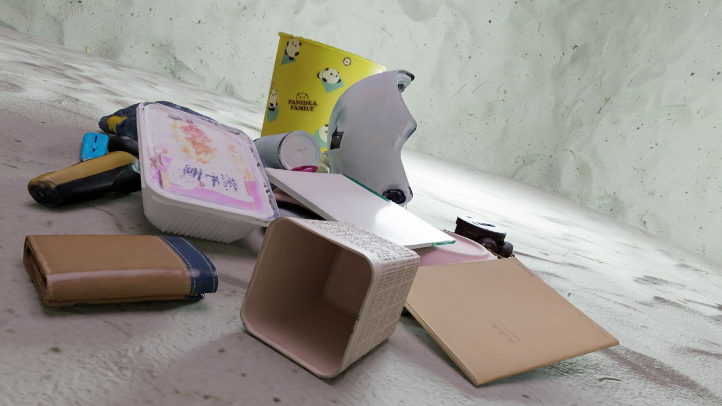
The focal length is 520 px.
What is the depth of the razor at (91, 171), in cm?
54.2
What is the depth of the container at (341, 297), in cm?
40.1
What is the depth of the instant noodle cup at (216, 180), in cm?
54.8
